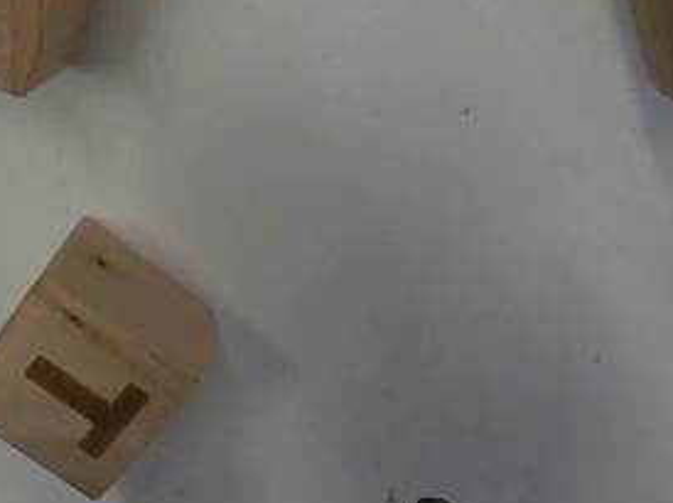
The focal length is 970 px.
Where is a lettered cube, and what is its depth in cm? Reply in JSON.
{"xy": [99, 354], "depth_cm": 15.0}
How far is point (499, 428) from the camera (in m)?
0.181
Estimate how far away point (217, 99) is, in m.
0.158
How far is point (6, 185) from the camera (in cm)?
16.9
